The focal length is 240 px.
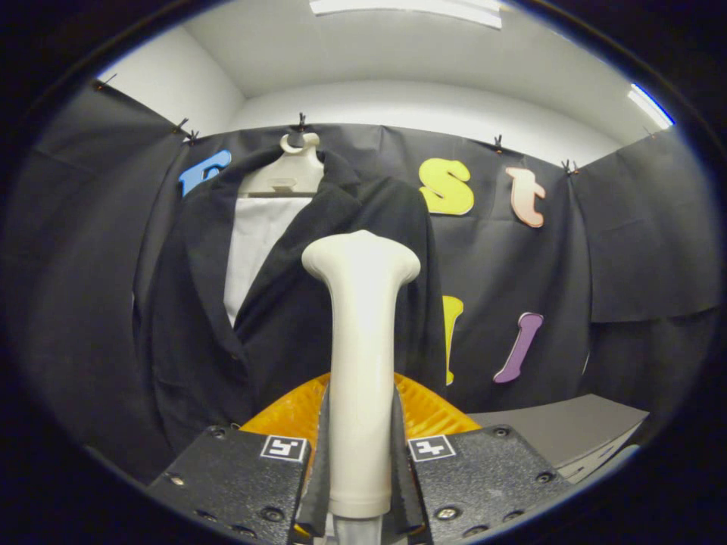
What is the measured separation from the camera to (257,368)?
0.235 m

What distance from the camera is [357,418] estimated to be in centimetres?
9.2

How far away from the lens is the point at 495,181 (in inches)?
28.92

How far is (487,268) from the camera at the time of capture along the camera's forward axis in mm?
685

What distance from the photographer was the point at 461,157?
0.754 metres

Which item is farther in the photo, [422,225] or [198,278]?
[422,225]

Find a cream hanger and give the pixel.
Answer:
[291, 171]

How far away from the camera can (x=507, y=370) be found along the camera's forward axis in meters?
0.685

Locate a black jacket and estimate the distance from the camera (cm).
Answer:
(206,303), 24.0 cm

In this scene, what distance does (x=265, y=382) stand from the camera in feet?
0.757

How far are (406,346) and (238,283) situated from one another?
0.216 meters

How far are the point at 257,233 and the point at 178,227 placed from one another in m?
0.145

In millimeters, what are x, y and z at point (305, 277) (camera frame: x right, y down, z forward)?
(-63, 6, 262)

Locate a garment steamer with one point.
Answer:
(362,332)

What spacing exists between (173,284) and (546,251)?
1038mm

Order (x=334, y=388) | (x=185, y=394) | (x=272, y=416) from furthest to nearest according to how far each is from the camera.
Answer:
(x=185, y=394) > (x=334, y=388) > (x=272, y=416)

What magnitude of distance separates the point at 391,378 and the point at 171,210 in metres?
1.063

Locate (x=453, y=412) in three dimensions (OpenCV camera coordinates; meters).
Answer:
(0.042, 0.073, 0.088)

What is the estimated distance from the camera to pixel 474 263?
684 millimetres

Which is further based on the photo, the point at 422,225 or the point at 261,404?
the point at 422,225
